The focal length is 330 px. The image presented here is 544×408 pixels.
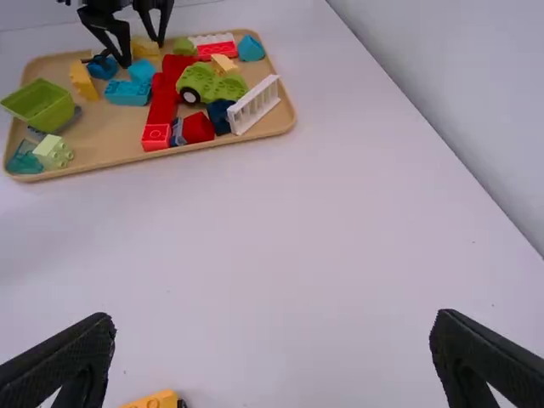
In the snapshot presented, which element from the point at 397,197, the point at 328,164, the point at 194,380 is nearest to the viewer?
the point at 194,380

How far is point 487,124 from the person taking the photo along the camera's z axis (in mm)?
415

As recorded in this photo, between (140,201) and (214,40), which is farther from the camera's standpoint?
(214,40)

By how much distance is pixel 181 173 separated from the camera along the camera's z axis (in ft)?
1.370

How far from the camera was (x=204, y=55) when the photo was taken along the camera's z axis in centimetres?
53.4

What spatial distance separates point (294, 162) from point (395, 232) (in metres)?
0.150

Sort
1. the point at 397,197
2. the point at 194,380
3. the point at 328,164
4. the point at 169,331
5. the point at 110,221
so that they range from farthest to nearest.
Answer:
1. the point at 328,164
2. the point at 397,197
3. the point at 110,221
4. the point at 169,331
5. the point at 194,380

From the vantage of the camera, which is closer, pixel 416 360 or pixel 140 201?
pixel 416 360

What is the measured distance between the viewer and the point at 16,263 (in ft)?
1.138

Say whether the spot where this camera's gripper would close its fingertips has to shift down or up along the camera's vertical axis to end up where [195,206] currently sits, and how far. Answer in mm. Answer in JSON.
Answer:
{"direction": "up", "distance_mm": 36}

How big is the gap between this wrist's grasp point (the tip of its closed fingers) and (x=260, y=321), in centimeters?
23.5

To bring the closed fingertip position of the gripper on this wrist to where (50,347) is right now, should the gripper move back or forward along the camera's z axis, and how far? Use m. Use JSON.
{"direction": "back", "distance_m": 0.023}

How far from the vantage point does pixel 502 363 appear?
6.7 centimetres

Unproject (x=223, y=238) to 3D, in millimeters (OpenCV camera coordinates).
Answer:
(-54, 33, 368)

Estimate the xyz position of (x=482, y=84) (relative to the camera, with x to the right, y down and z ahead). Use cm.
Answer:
(25.9, -15.3, 40.9)

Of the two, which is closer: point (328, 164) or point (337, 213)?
point (337, 213)

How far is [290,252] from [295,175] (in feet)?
0.349

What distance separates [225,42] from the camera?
0.557 m

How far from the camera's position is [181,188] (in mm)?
406

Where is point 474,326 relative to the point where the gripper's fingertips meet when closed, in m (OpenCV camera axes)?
(0.047, -0.007, -0.016)

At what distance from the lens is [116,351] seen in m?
0.301

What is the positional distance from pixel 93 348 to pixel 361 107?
0.484m

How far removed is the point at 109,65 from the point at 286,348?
480 mm

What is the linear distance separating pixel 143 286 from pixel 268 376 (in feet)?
0.496

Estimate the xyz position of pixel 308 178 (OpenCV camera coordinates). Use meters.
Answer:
(0.044, -0.037, 0.417)

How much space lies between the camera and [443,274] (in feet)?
1.139

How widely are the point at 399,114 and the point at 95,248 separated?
17.26 inches
